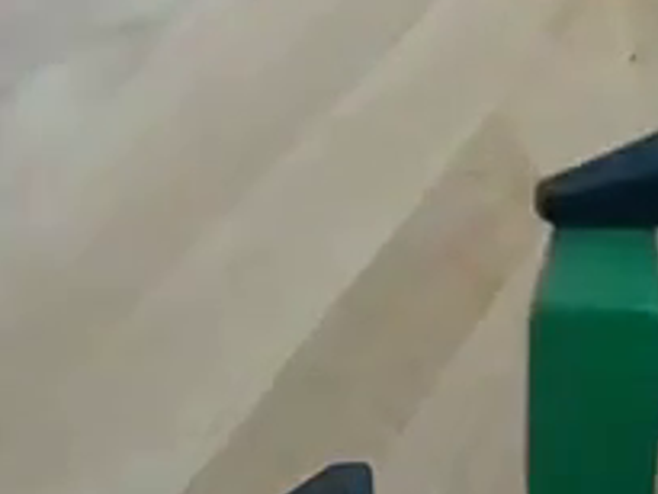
The spot at pixel x=69, y=341 is it farther from camera than the spot at pixel x=450, y=261? no
Please report the distance between the lens and the spot at pixel x=142, y=319. Answer in a sentence. Relative to the camera, the spot at pixel x=142, y=319 sits at a depth of 30.5 cm.
Say which is nearer to the lens: the spot at pixel x=521, y=94 or the spot at pixel x=49, y=360. Answer in a sentence. Of the spot at pixel x=521, y=94 and the spot at pixel x=49, y=360, the lower depth value goes to the spot at pixel x=49, y=360.
Nearer to camera: the spot at pixel x=624, y=293, or the spot at pixel x=165, y=280? Answer in a sentence. Looking at the spot at pixel x=624, y=293 and the spot at pixel x=165, y=280, what sits nearer the lens is the spot at pixel x=624, y=293.
The spot at pixel x=521, y=94 from the spot at pixel x=624, y=293, distance? Answer in a sentence. The Euclidean distance from the spot at pixel x=521, y=94 to the spot at pixel x=624, y=293 measures 31.8 cm.
